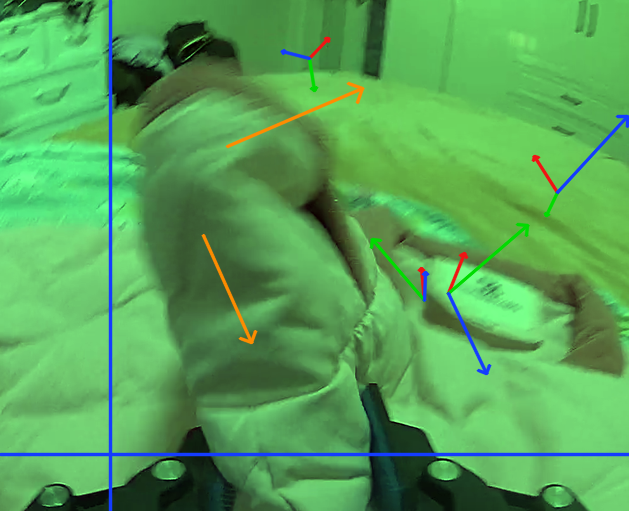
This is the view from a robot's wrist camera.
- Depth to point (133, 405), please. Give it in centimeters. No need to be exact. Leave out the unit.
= 16
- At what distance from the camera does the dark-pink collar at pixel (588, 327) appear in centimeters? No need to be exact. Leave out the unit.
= 21
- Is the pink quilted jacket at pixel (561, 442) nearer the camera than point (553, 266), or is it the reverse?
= pink quilted jacket at pixel (561, 442)
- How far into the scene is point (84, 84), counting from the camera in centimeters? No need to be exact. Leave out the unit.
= 122
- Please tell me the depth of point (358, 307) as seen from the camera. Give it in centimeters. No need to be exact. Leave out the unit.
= 10
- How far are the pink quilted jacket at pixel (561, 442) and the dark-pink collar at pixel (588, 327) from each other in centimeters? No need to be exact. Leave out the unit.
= 13
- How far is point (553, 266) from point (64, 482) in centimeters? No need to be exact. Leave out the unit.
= 43
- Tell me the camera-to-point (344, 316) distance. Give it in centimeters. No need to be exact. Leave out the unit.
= 9
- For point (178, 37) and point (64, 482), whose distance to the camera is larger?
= point (178, 37)
